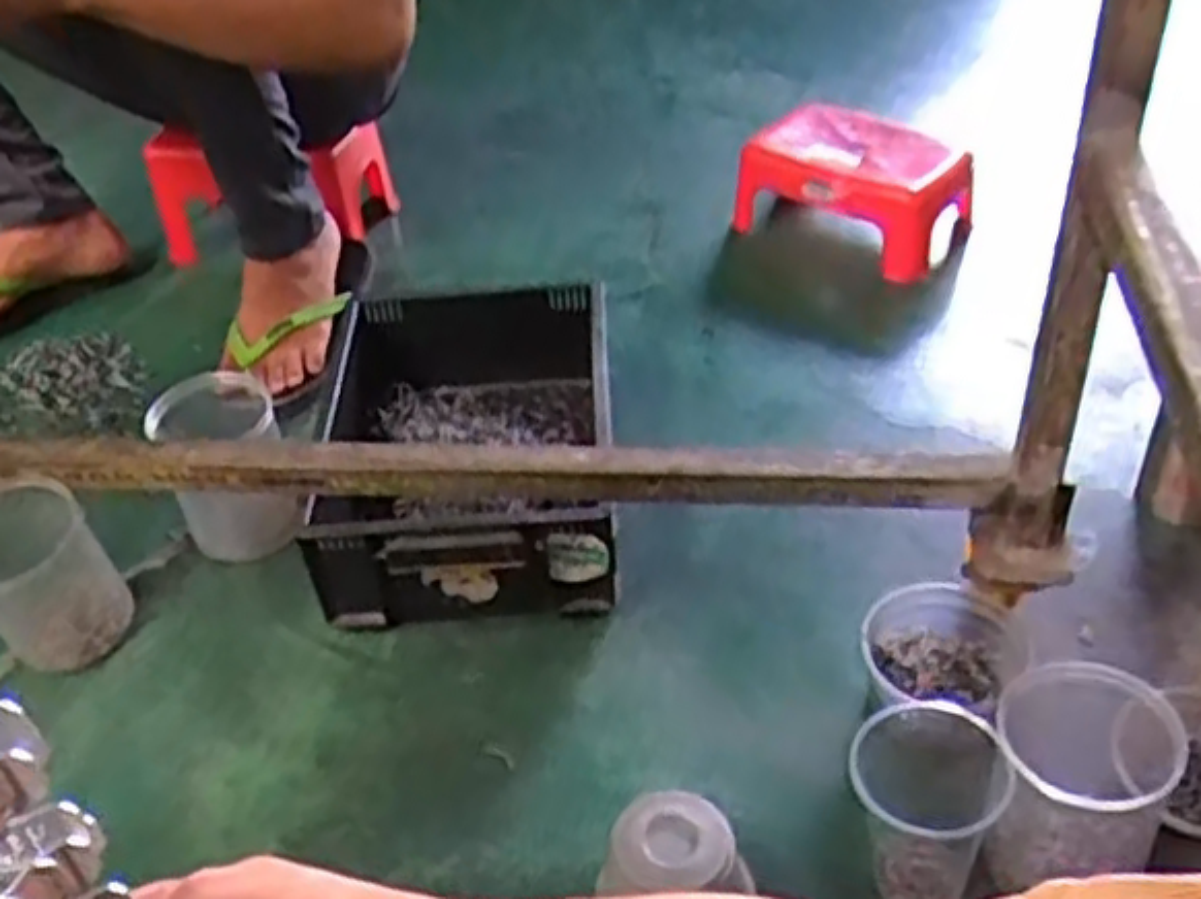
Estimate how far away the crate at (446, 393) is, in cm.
109.2
